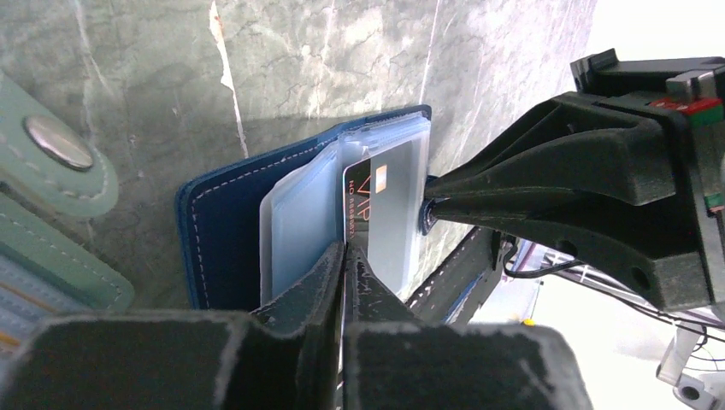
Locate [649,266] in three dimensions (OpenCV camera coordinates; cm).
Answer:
(8.6, 1.8, 10.8)

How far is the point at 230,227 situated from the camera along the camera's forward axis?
117 millimetres

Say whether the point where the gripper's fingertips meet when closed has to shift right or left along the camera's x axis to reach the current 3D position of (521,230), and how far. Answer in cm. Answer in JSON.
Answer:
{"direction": "right", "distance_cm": 7.7}

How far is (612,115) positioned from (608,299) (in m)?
0.984

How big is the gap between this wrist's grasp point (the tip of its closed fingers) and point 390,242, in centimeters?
3.6

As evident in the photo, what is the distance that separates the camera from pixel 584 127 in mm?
143

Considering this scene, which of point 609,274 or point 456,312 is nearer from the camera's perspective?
point 609,274

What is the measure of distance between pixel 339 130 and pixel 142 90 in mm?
76

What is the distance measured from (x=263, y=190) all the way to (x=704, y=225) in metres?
0.129

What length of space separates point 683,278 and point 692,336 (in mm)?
787

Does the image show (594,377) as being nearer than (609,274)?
No

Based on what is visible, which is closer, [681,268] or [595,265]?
[681,268]

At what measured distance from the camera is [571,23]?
0.426 metres

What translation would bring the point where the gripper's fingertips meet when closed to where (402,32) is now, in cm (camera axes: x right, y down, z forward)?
(2.5, -10.0, 2.4)

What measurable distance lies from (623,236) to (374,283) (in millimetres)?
85

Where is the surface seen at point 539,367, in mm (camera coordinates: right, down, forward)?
(15, 14, 31)

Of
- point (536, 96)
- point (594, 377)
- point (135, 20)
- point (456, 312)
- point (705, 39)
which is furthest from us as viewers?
point (594, 377)

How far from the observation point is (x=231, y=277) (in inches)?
4.71

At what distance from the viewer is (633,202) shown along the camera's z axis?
10.4cm

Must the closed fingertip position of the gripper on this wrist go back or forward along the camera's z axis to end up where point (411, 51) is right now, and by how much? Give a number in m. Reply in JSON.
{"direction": "forward", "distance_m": 0.035}

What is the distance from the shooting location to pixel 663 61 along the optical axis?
0.409ft

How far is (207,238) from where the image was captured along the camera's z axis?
112 mm

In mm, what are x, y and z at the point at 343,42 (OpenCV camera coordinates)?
(-7, -65, 145)

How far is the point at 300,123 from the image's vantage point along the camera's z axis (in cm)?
13.9

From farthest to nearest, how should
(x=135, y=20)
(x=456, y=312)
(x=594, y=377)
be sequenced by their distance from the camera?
(x=594, y=377) > (x=456, y=312) > (x=135, y=20)

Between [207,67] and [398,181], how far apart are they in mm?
95

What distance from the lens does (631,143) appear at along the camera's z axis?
0.099 m
